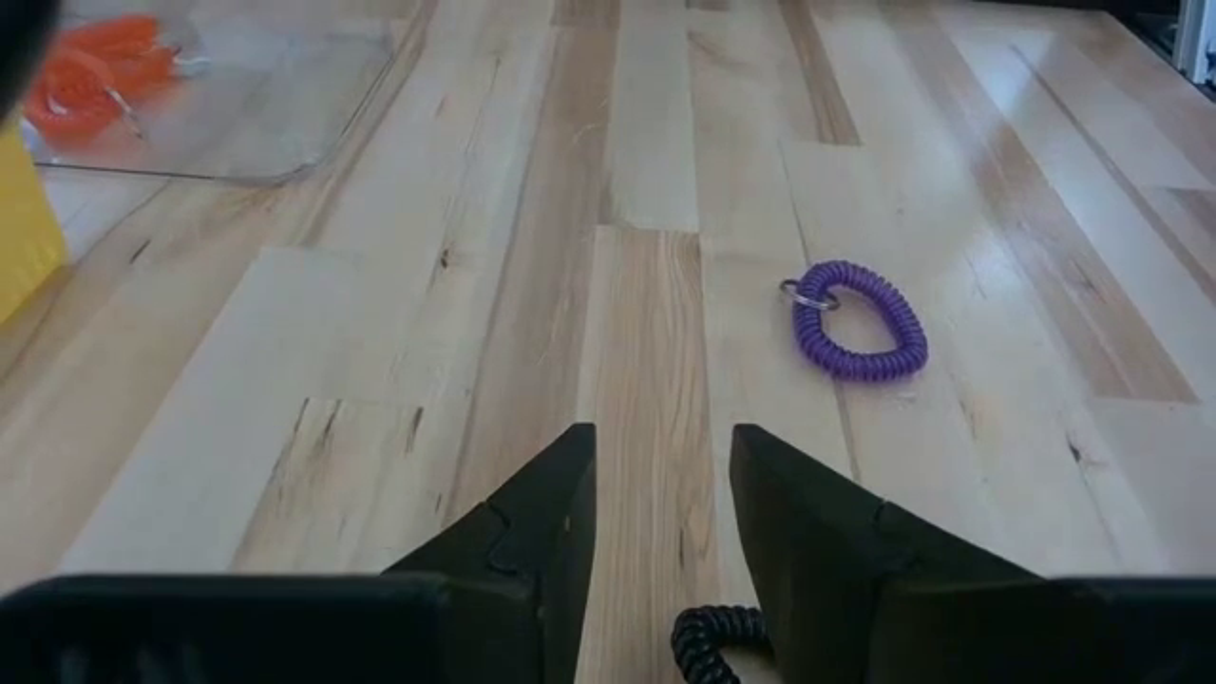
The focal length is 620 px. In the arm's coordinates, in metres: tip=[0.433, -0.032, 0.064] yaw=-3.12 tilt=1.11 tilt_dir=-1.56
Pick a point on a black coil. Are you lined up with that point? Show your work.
Black coil: at (711, 626)
Where the gripper would land, going straight down: (649, 608)
Offset right in the picture: about 0.014 m
Offset up in the picture: about -0.008 m
Picture right, in the arm's axes = (cos(yaw), sin(yaw)) = (cos(-3.12), sin(-3.12)) = (-1.000, -0.022)
Picture up, in the arm's axes = (-sin(yaw), cos(yaw)) = (0.022, -1.000)
Move = offset right * picture right + offset up * picture up = 0.014 * (-1.000, -0.022) + (-0.008) * (0.022, -1.000) = (-0.014, 0.008) m
New position = tip + move = (0.433, -0.032) + (-0.014, 0.008) = (0.419, -0.024) m
Distance to move = sqrt((-0.014)^2 + 0.008^2) = 0.016 m
Lined up (within 0.02 m)? 0.016 < 0.02, so yes
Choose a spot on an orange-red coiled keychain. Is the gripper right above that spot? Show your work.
Orange-red coiled keychain: at (107, 67)
Where the gripper would land, going straight down: (649, 608)
Offset right in the picture: about -0.254 m
Offset up in the picture: about 0.240 m
Picture right, in the arm's axes = (cos(yaw), sin(yaw)) = (cos(-3.12), sin(-3.12)) = (-1.000, -0.022)
Picture up, in the arm's axes = (-sin(yaw), cos(yaw)) = (0.022, -1.000)
Move = offset right * picture right + offset up * picture up = -0.254 * (-1.000, -0.022) + 0.240 * (0.022, -1.000) = (0.259, -0.234) m
New position = tip + move = (0.433, -0.032) + (0.259, -0.234) = (0.692, -0.266) m
Distance to move = sqrt(0.259^2 + (-0.234)^2) = 0.349 m
Lined up (within 0.02 m)? 0.349 >= 0.02, so no
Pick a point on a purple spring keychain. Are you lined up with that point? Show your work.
Purple spring keychain: at (880, 367)
Where the gripper would land, going straight down: (649, 608)
Offset right in the picture: about 0.082 m
Offset up in the picture: about 0.078 m
Picture right, in the arm's axes = (cos(yaw), sin(yaw)) = (cos(-3.12), sin(-3.12)) = (-1.000, -0.022)
Picture up, in the arm's axes = (-sin(yaw), cos(yaw)) = (0.022, -1.000)
Move = offset right * picture right + offset up * picture up = 0.082 * (-1.000, -0.022) + 0.078 * (0.022, -1.000) = (-0.080, -0.080) m
New position = tip + move = (0.433, -0.032) + (-0.080, -0.080) = (0.353, -0.112) m
Distance to move = sqrt((-0.080)^2 + (-0.080)^2) = 0.113 m
Lined up (within 0.02 m)? 0.113 >= 0.02, so no
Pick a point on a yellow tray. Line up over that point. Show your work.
Yellow tray: at (31, 236)
Where the gripper would land, going straight down: (649, 608)
Offset right in the picture: about -0.211 m
Offset up in the picture: about 0.112 m
Picture right, in the arm's axes = (cos(yaw), sin(yaw)) = (cos(-3.12), sin(-3.12)) = (-1.000, -0.022)
Picture up, in the arm's axes = (-sin(yaw), cos(yaw)) = (0.022, -1.000)
Move = offset right * picture right + offset up * picture up = -0.211 * (-1.000, -0.022) + 0.112 * (0.022, -1.000) = (0.213, -0.107) m
New position = tip + move = (0.433, -0.032) + (0.213, -0.107) = (0.646, -0.139) m
Distance to move = sqrt(0.213^2 + (-0.107)^2) = 0.238 m
Lined up already (within 0.02 m)? 0.238 >= 0.02, so no
